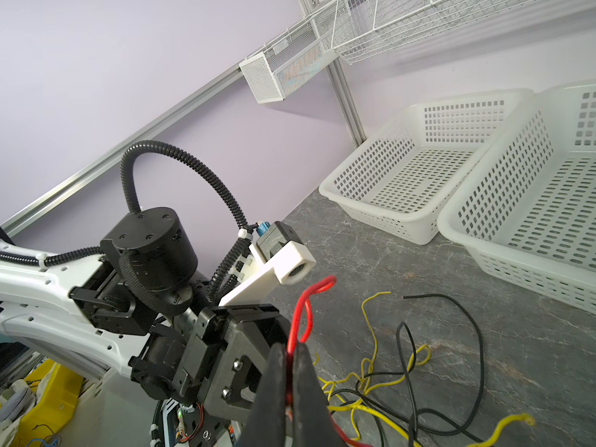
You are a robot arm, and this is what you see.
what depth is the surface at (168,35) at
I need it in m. 0.553 meters
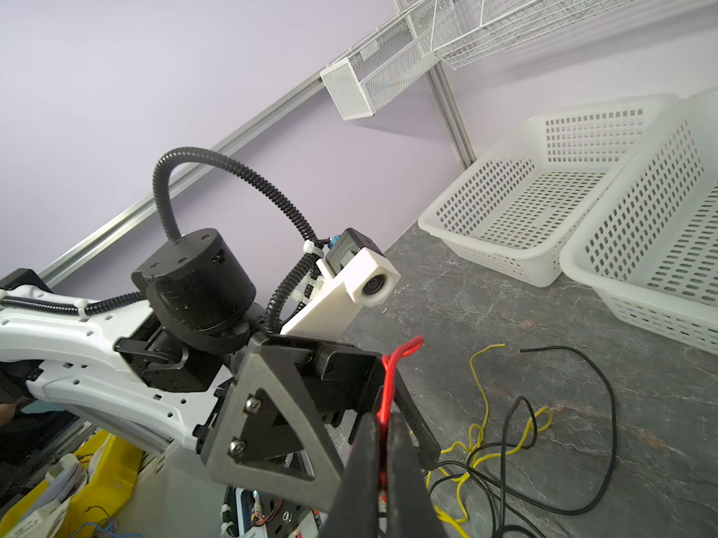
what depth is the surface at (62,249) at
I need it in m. 0.569 meters
